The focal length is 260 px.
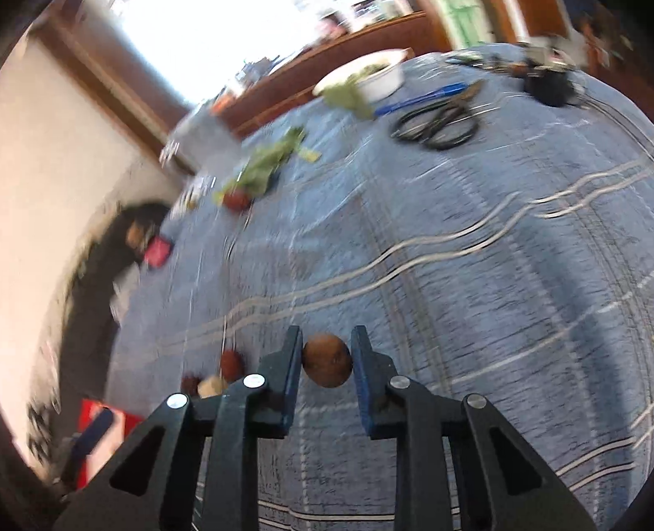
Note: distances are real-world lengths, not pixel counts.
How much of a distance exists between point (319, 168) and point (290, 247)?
11.0cm

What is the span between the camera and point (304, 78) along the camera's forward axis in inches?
25.97

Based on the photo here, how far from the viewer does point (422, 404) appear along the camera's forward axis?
0.211 feet

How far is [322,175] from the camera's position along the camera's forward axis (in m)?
0.261

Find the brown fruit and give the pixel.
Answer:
(327, 361)

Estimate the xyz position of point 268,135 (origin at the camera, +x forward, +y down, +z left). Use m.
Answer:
(0.435, -0.249, 0.111)

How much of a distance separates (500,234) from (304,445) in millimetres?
172

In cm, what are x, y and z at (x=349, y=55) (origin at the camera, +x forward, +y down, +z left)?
(57.4, -63.2, -6.9)

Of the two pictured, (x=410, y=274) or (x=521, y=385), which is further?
(x=410, y=274)

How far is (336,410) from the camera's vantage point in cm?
12.7

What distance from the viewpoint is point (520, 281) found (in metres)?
0.110

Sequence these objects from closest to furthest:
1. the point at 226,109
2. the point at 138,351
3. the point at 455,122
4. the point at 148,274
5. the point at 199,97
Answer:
the point at 455,122 < the point at 138,351 < the point at 148,274 < the point at 226,109 < the point at 199,97

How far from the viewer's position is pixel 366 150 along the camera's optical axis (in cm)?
24.5

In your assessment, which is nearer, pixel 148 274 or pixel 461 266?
pixel 461 266

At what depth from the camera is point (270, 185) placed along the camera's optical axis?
0.314 meters

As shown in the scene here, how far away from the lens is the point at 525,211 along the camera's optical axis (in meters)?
0.125

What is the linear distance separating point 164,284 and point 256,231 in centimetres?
20.6

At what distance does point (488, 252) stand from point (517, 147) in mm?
113
